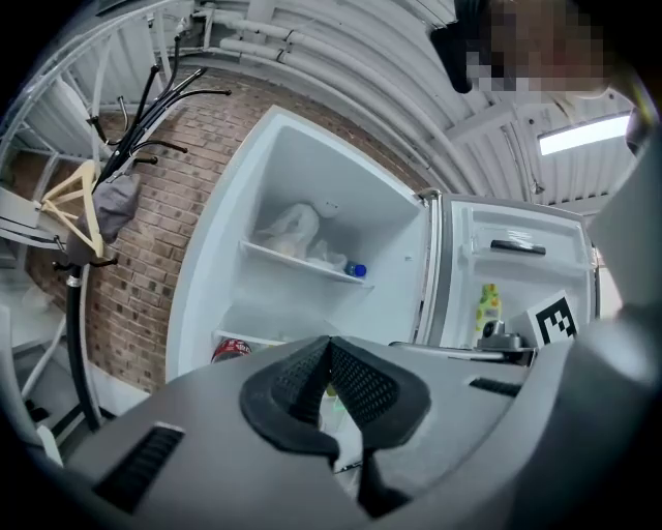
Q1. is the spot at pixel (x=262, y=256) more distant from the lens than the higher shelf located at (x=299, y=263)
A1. Yes

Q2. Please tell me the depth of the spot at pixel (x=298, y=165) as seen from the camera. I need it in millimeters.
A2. The depth is 344 millimeters.

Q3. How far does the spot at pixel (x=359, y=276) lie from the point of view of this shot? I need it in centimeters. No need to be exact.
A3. It's 53 centimeters away.

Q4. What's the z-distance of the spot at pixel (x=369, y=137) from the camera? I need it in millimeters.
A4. It's 1153 millimeters away.

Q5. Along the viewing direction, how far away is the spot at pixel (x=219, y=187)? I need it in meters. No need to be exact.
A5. It's roughly 0.19 meters from the lens.

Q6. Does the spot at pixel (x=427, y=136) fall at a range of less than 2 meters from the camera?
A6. Yes

